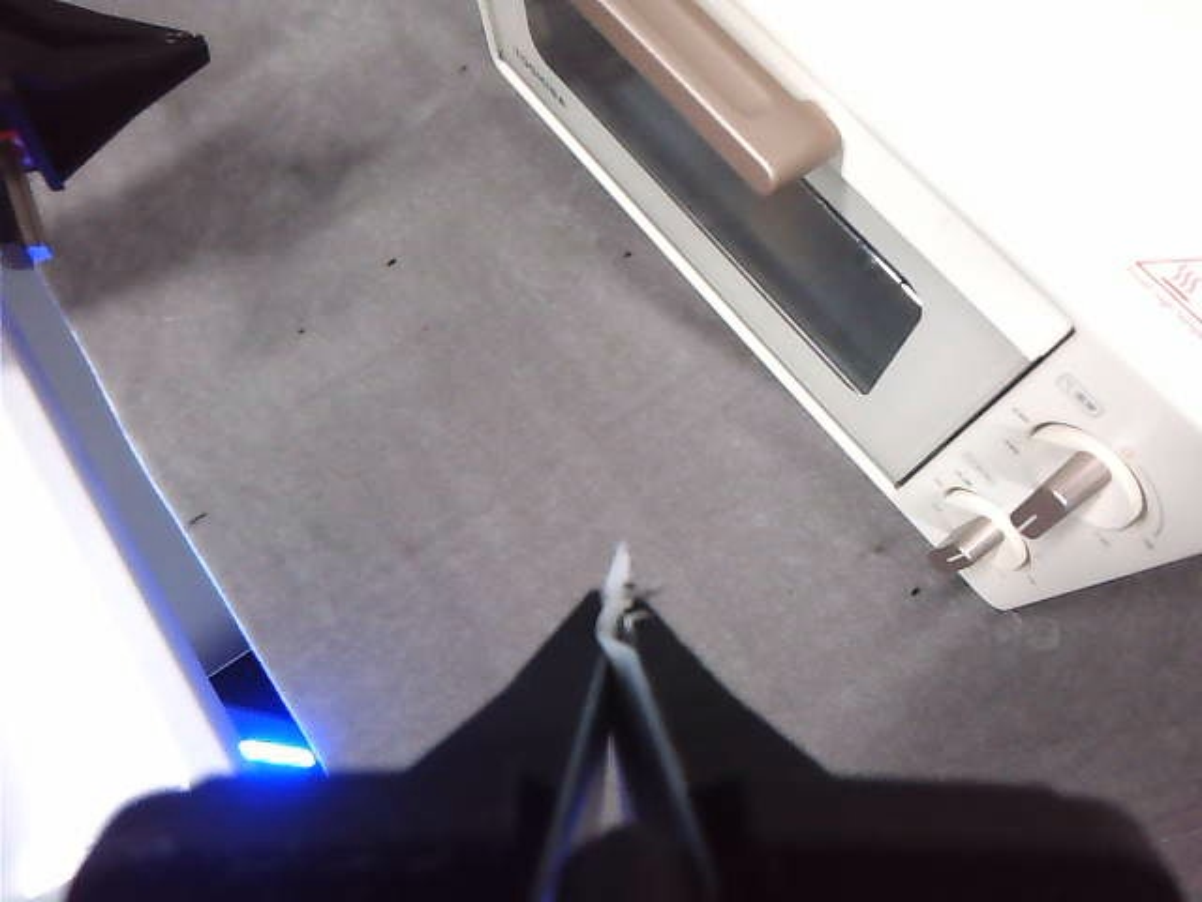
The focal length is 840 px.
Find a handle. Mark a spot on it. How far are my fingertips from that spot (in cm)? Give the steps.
Where the fingertips would meet: pixel (615, 611), depth: about 13.4 cm
Handle: pixel (774, 136), depth: about 22.4 cm
Ahead = object depth - fingertip depth = 22.4 - 13.4 = 9.0 cm
Right of the fingertips: about 4.2 cm
Down from the fingertips: about -10.8 cm
Total distance = sqrt(ahead^2 + right^2 + down^2) = sqrt(9.0^2 + 4.2^2 + (-10.8)^2) = 14.7 cm
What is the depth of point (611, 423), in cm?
40.9
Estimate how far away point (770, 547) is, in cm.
39.1
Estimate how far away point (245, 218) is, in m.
0.445
